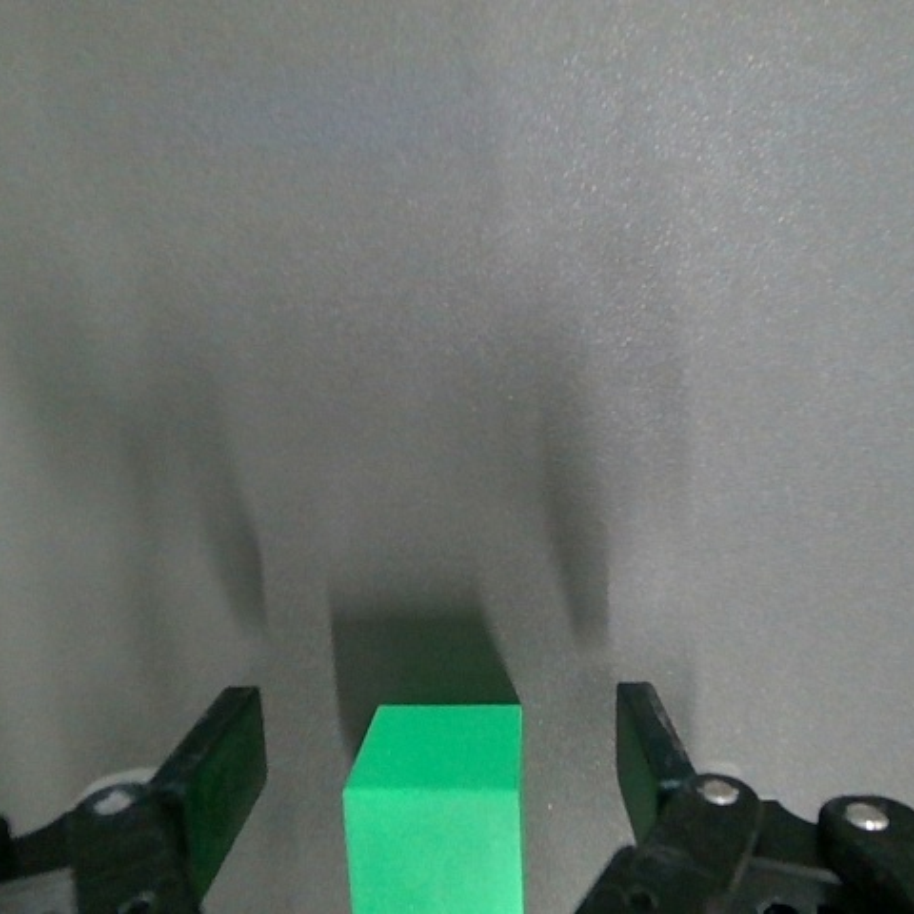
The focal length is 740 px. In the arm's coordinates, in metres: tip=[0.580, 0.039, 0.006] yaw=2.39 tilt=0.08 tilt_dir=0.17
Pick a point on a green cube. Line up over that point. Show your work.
Green cube: at (433, 789)
Where the gripper would land: (441, 744)
Gap right in the image ≈ 0.002 m
Gap up in the image ≈ 0.006 m, after correcting for the viewing angle (in raw pixels, the point is below the landing spot)
Image right, in the arm's axes = (cos(yaw), sin(yaw)) = (cos(2.39), sin(2.39)) = (-0.731, 0.683)
Image up, in the arm's axes = (-sin(yaw), cos(yaw)) = (-0.683, -0.731)
Move = gap right · image right + gap up · image up = 0.002 · (-0.731, 0.683) + 0.006 · (-0.683, -0.731) = (-0.006, -0.003) m
New position = tip + move = (0.580, 0.039) + (-0.006, -0.003) = (0.574, 0.036) m
Distance to move = √((-0.006)² + (-0.003)²) = 0.007 m
Lined up already (within 0.02 m)? 0.007 < 0.02, so yes
